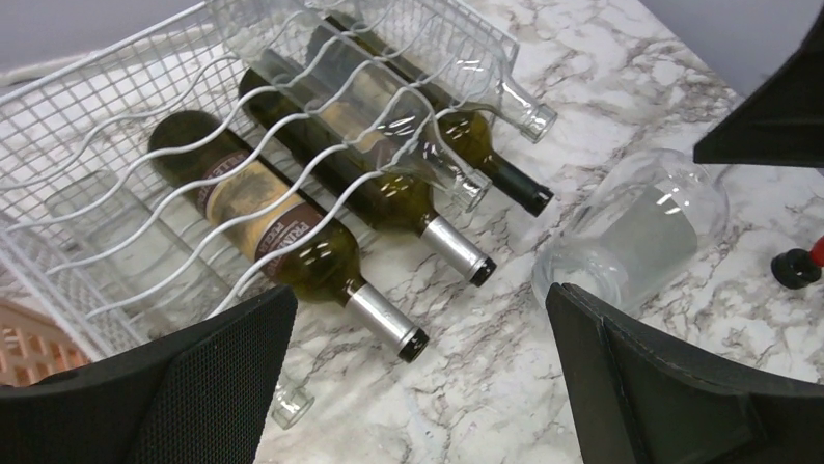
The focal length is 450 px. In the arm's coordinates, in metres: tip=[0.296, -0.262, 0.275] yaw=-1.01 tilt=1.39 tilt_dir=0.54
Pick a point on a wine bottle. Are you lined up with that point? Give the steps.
Wine bottle: pixel (466, 132)
Where the gripper would land if it went straight down: (388, 413)
Offset right in the picture ≈ 0.057 m
Offset up in the picture ≈ 0.242 m
Picture right, in the arm's axes = (cos(yaw), sin(yaw)) = (cos(-1.01), sin(-1.01)) = (0.532, -0.847)
Picture up, in the arm's axes = (-sin(yaw), cos(yaw)) = (0.847, 0.532)
Move = offset right × picture right + offset up × picture up = 0.057 × (0.532, -0.847) + 0.242 × (0.847, 0.532) = (0.235, 0.080) m
Goal = tip + move = (0.296, -0.262) + (0.235, 0.080) = (0.531, -0.182) m
Distance to move = √(0.235² + 0.080²) = 0.248 m
Lined up (within 0.02 m)? 0.248 ≥ 0.02, so no
